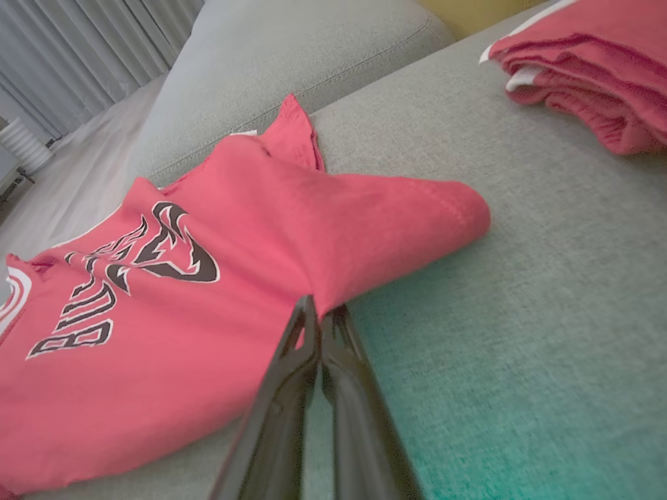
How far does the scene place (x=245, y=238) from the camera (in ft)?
0.57

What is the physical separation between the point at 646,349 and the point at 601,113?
0.332ft

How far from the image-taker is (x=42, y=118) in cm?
308.6

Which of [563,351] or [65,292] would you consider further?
[65,292]

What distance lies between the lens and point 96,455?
12.2 centimetres

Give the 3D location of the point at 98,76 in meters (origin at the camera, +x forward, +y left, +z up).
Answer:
(3.024, 2.102, 1.555)

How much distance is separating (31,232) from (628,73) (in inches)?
90.42

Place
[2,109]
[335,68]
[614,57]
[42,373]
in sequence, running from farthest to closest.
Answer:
1. [2,109]
2. [335,68]
3. [42,373]
4. [614,57]

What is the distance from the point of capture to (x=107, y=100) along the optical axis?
3149 mm

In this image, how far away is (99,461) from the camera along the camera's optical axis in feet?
0.40

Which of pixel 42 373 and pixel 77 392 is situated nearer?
pixel 77 392

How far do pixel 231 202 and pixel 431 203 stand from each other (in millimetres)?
115

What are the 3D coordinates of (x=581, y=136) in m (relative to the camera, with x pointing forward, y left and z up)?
(0.164, -0.114, 0.052)

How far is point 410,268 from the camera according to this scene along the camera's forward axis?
121mm

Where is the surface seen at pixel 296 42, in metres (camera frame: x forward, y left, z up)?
(0.552, 0.058, 0.322)

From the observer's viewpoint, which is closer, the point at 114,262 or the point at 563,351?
the point at 563,351

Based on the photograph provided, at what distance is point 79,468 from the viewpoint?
124 millimetres

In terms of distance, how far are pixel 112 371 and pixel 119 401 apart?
2.2 centimetres

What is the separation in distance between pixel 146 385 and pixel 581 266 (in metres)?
0.18

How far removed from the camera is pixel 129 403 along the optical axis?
137mm

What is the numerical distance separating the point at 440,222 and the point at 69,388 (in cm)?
19.6

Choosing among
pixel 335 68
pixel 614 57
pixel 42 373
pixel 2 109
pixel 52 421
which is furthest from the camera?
pixel 2 109

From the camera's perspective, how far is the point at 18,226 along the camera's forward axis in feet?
6.15
